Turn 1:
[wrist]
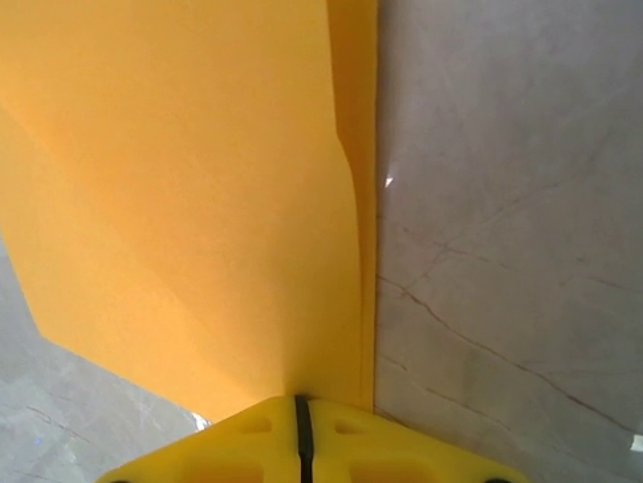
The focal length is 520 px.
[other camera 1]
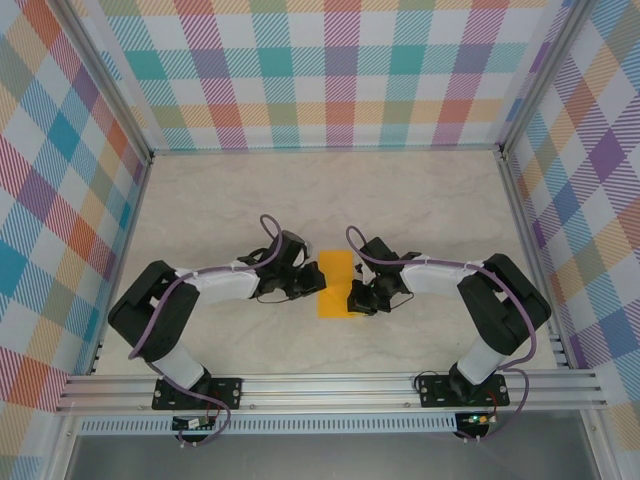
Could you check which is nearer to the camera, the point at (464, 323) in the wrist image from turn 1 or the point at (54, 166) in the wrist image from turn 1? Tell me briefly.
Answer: The point at (464, 323) in the wrist image from turn 1, by the look of it.
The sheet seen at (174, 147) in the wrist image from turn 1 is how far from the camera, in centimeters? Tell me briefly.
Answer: Somewhere near 7.4 centimeters.
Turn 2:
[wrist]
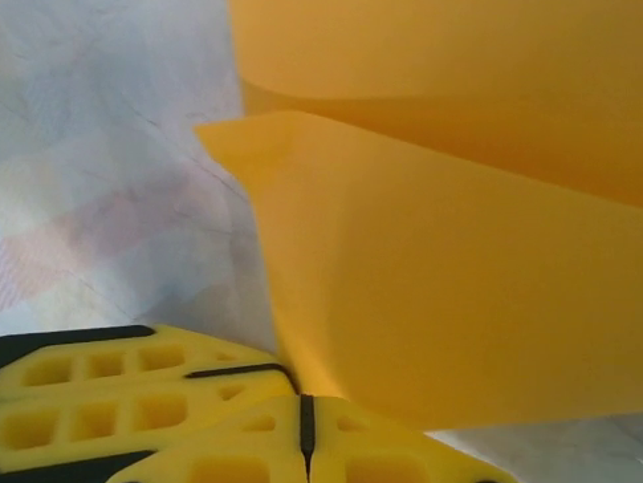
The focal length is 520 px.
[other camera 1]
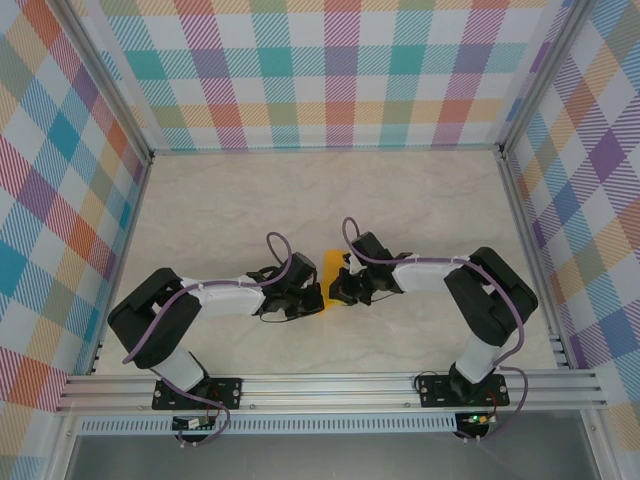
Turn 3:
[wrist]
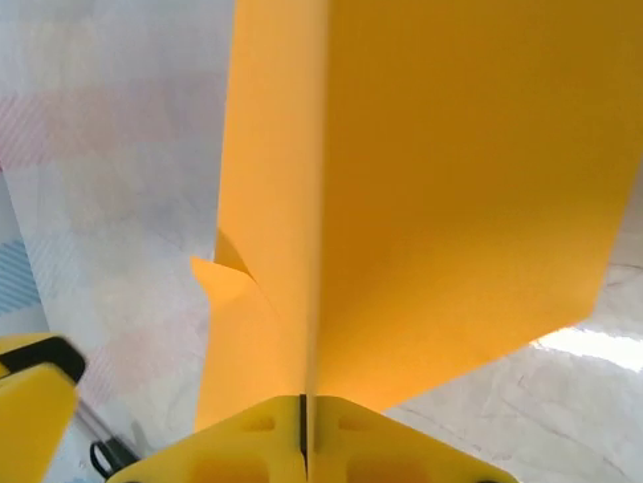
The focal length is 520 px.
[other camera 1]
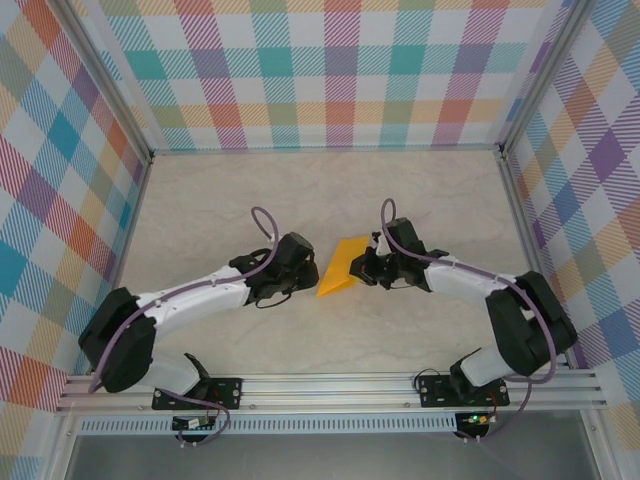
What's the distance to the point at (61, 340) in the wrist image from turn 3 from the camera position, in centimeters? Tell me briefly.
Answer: Its depth is about 17.5 centimeters.
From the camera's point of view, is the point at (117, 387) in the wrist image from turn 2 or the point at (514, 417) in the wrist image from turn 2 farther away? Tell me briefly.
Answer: That's the point at (117, 387) in the wrist image from turn 2.
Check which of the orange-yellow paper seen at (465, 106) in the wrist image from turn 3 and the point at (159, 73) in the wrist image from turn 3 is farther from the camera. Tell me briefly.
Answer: That's the point at (159, 73) in the wrist image from turn 3.
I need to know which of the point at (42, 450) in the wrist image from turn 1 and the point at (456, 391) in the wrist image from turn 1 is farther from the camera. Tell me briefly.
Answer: The more distant is the point at (42, 450) in the wrist image from turn 1.
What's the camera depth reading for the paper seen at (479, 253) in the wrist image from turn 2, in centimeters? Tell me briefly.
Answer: Maybe 7.0 centimeters.
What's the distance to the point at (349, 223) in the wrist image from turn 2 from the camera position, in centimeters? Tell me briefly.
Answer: Approximately 8.0 centimeters.
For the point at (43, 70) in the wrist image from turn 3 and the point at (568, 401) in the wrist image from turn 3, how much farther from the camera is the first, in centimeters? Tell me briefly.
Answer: Looks like 23.5 centimeters.
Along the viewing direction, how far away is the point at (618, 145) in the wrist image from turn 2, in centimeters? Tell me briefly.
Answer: Close to 5.6 centimeters.
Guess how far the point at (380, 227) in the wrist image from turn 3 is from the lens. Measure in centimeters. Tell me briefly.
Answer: Its depth is about 12.1 centimeters.
